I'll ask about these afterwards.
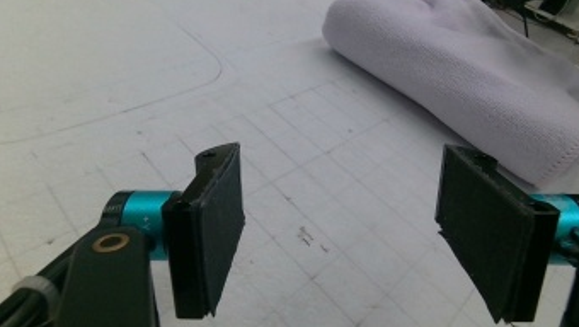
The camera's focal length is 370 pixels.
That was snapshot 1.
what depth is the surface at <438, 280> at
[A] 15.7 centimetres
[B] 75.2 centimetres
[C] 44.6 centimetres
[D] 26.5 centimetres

A

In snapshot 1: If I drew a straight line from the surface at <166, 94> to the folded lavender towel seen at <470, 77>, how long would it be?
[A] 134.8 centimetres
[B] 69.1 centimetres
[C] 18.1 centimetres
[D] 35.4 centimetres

C

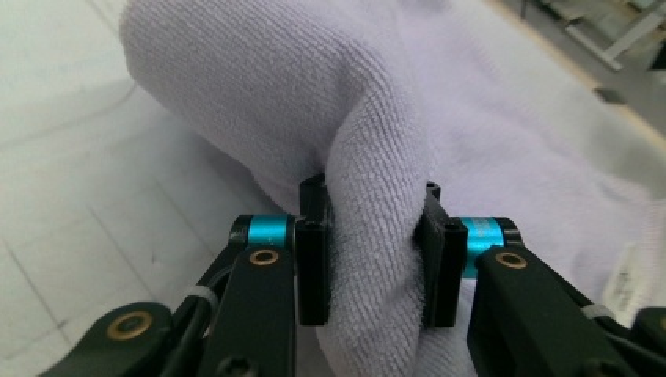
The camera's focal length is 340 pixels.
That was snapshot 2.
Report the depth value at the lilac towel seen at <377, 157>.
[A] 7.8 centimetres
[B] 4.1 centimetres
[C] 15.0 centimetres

A

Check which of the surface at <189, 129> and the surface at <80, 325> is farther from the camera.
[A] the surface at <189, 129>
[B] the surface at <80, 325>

A

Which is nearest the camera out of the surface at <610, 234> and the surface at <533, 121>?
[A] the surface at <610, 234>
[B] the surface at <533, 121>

A

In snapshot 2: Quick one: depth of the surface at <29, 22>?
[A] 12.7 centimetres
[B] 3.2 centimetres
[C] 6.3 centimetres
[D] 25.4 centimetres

A

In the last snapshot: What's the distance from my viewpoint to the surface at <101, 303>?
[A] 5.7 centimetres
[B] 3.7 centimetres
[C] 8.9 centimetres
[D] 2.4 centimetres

C

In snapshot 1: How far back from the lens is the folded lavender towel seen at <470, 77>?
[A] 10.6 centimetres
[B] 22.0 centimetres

B

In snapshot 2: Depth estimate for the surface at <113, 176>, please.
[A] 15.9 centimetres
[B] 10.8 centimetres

B

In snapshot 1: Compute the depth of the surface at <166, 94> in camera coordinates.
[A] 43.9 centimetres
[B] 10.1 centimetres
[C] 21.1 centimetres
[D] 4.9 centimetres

C

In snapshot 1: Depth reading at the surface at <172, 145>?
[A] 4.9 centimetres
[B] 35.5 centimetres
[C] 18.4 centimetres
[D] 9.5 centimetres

C

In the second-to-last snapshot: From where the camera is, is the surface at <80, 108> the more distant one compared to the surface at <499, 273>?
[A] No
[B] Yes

B

